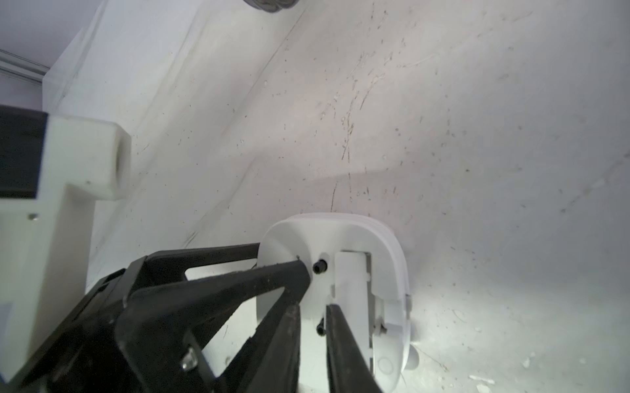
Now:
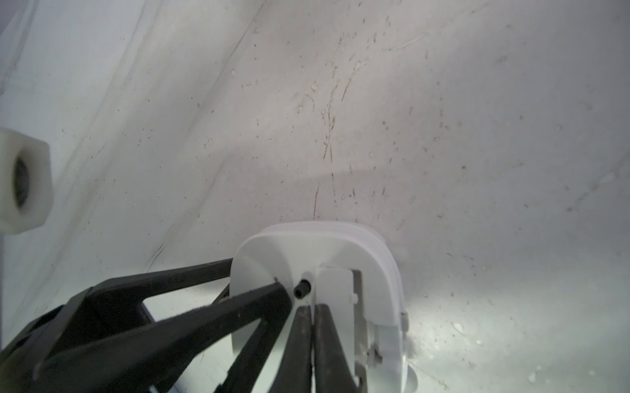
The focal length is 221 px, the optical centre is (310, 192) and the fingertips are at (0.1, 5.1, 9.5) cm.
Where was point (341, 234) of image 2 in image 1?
[354, 221]
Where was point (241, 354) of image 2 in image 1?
[268, 315]
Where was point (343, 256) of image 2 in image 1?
[356, 240]
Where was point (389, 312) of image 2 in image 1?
[394, 288]
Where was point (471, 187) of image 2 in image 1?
[474, 188]
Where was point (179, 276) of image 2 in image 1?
[216, 253]
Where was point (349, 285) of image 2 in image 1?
[362, 265]
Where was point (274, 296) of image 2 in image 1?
[297, 269]
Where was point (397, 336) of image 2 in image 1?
[401, 314]
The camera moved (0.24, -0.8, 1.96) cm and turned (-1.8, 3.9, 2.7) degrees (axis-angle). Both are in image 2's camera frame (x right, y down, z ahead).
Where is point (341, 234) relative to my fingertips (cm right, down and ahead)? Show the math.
In image 1: (354, 221)
Lens distortion: small
Corrected for the turn = (354, 221) rotated by (1.8, -3.9, -2.7) degrees = (340, 212)
Parallax in y = 212 - 234 = -22 px
Pixels from centre = 212 - 192 = 20 px
Depth = (focal length × move down - pixels from centre × move ahead) / parallax = (221 × (-0.8) - 20 × 1.96) / (-22) = (-176.8 - 39.2) / (-22) = -216 / (-22) = 9.8 cm
Right of the camera = (x - centre x) × depth / focal length = (341 - 310) × 9.8 / 221 = 1.4 cm
Down from the camera = (y - centre y) × depth / focal length = (234 - 192) × 9.8 / 221 = 1.9 cm
From the fingertips = (right, down, depth) - fingertips = (1.4, 1.9, 9.8) - (0.1, 5.1, 9.5) = (1.3, -3.2, 0.3) cm
Between the fingers? no
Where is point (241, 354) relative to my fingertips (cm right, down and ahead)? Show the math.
In image 1: (268, 315)
Lens distortion: small
Corrected for the turn = (268, 315) rotated by (1.8, -3.9, -2.7) degrees = (259, 310)
Parallax in y = 310 - 354 = -44 px
Pixels from centre = 310 - 192 = 118 px
Depth = (focal length × move down - pixels from centre × move ahead) / parallax = (221 × (-0.8) - 118 × 1.96) / (-44) = (-176.8 - 231.28) / (-44) = -408.08 / (-44) = 9.3 cm
Right of the camera ≈ -2.9 cm
Down from the camera ≈ 6.4 cm
From the fingertips = (right, down, depth) - fingertips = (-2.9, 6.4, 9.3) - (0.1, 5.1, 9.5) = (-3.0, 1.3, -0.2) cm
Between the fingers? maybe
